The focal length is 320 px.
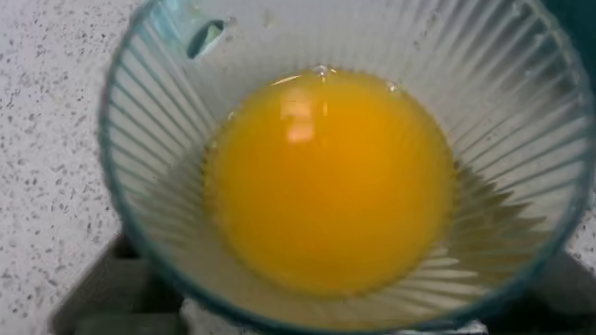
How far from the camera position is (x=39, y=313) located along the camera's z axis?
0.467ft

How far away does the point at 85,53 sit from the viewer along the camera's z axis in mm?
200

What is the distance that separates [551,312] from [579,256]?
11.1cm

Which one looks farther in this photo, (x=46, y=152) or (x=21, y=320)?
(x=46, y=152)

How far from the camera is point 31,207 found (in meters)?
0.162

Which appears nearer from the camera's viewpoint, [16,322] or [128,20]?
[16,322]

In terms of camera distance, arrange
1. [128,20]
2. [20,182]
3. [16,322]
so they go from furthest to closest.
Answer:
[128,20] → [20,182] → [16,322]

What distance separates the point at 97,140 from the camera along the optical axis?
176 millimetres

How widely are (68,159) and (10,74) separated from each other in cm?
8.3

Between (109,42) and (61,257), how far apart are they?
137 millimetres

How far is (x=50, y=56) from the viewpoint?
20.0 centimetres

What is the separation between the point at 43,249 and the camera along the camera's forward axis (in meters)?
0.153

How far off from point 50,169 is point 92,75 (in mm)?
64

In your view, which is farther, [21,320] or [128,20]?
[128,20]

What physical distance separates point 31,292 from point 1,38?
0.177 m

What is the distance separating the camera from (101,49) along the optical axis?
0.659 ft

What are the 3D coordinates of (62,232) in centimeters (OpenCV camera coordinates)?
(-12.0, 3.3, 15.6)

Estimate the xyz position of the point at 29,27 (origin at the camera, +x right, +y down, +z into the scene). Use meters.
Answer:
(-0.185, -0.096, 0.210)

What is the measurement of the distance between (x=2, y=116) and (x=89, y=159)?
6.9 cm

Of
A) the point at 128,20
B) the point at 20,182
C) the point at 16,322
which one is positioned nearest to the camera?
the point at 16,322

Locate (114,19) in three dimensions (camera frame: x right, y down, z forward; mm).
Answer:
(-126, -102, 211)

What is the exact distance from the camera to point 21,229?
0.158m

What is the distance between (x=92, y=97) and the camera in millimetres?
187
